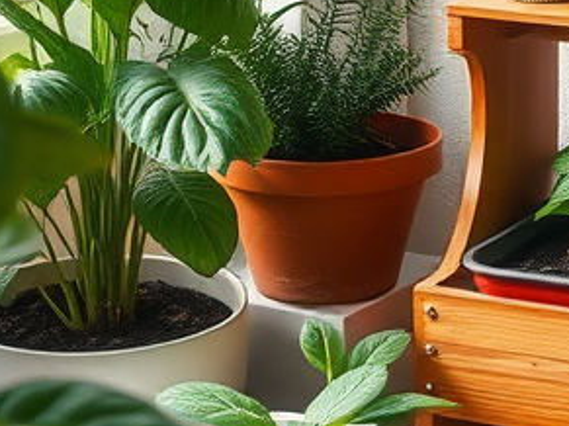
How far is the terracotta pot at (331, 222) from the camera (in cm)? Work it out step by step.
Endpoints: (224, 175), (436, 174)
Physical span ≈ 24.2 cm
Span in pixels = sqrt((436 - 224)^2 + (175 - 174)^2) = 212 px
Focal length ≈ 1750 px
Distance = focal length * physical span / span in pixels = 1750 * 24.2 / 212 = 199.8 cm
